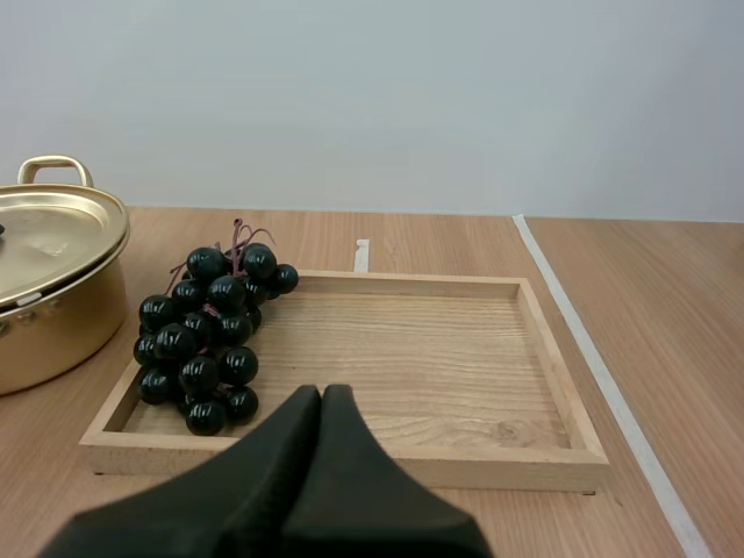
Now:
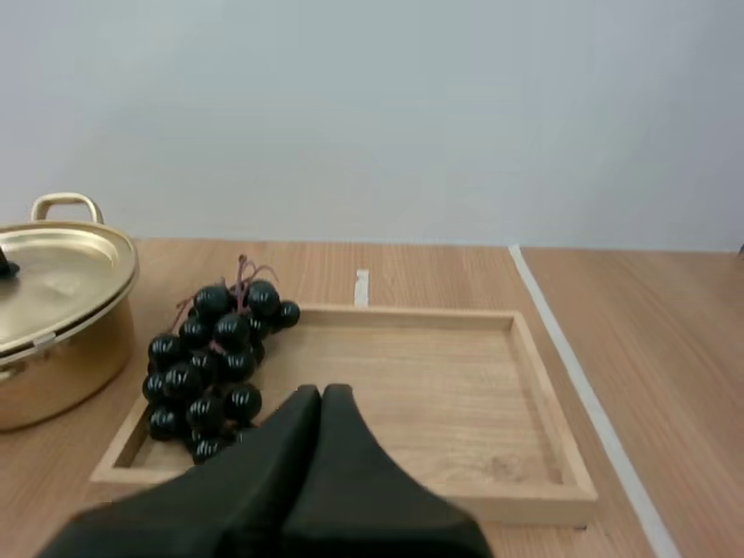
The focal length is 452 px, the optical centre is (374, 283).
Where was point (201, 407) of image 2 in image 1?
[194, 369]
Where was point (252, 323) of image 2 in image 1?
[248, 287]
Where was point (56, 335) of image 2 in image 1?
[42, 295]
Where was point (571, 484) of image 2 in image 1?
[580, 448]
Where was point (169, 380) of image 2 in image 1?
[160, 342]
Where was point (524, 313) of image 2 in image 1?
[530, 280]
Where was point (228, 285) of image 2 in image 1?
[223, 249]
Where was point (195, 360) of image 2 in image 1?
[189, 323]
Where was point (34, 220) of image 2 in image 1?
[20, 182]
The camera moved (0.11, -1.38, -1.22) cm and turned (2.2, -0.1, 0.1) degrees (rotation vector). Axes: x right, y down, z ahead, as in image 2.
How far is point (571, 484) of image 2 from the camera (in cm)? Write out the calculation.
Match in image 1: (580, 448)
Lens distortion: small
Corrected for the turn = (580, 448) rotated by (-2.2, 0.1, -0.1) degrees = (584, 468)
Shift in y = 468 - 484 = -16 px
Pixels from centre = 468 - 283 = 185 px
Depth = (focal length · move down - pixels from centre · move ahead) / shift = (452 · (-1.38) - 185 · (-1.22)) / (-16) = (-623.76 - (-225.7)) / (-16) = -398.06 / (-16) = 24.9 cm
